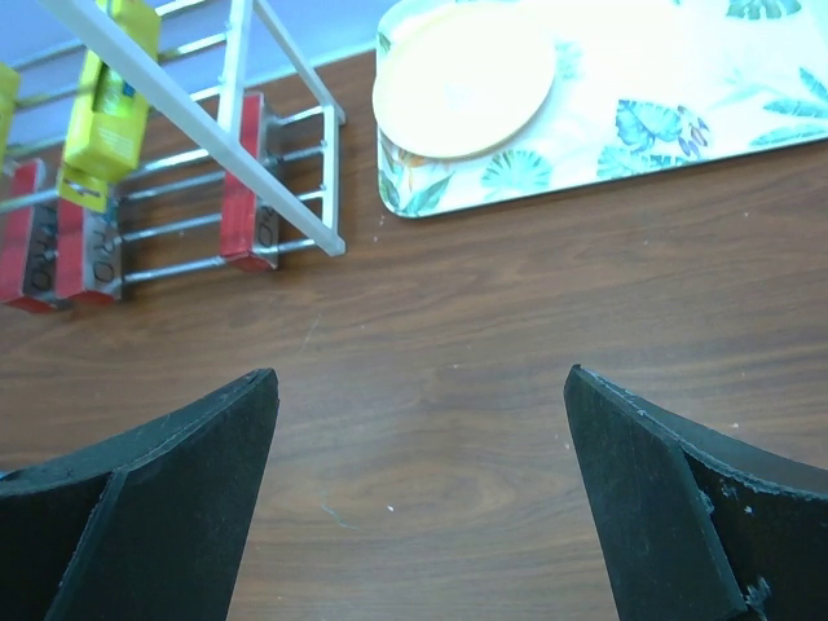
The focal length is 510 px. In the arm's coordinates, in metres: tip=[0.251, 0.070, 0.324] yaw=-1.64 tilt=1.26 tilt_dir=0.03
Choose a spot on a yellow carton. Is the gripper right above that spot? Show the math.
Yellow carton: pixel (108, 123)
Spot straight below the gripper: (533, 467)
Error right in the image ≈ -0.278 m
Error up in the image ≈ 0.239 m
Image right, in the arm's axes = (cos(yaw), sin(yaw)) = (cos(-1.64), sin(-1.64)) = (-0.069, -0.998)
Image up, in the arm's axes = (-sin(yaw), cos(yaw)) = (0.998, -0.069)
Move = error right × image right + error up × image up = -0.278 × (-0.069, -0.998) + 0.239 × (0.998, -0.069) = (0.258, 0.261) m
Target = tip + move = (0.251, 0.070) + (0.258, 0.261) = (0.509, 0.331) m
Length of the move = √(0.258² + 0.261²) = 0.367 m
Lined up (within 0.02 m)? 0.367 ≥ 0.02, so no
